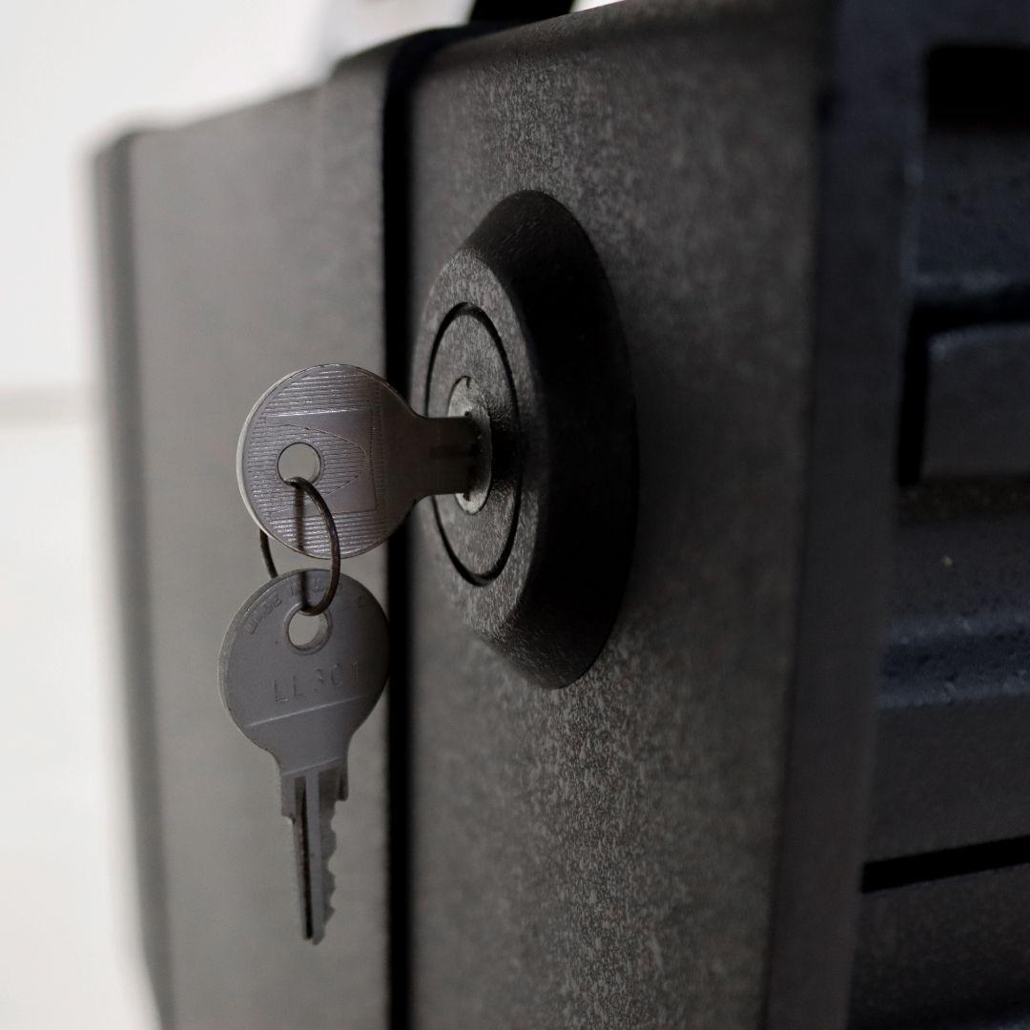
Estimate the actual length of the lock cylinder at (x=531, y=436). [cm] 5.0 centimeters
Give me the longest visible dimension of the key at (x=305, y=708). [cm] 4.1 centimeters
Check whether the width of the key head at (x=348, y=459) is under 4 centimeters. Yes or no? yes
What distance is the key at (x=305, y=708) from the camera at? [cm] 20.8 centimeters
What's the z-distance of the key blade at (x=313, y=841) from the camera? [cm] 21.2 centimeters
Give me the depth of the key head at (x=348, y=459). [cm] 20.1 centimeters
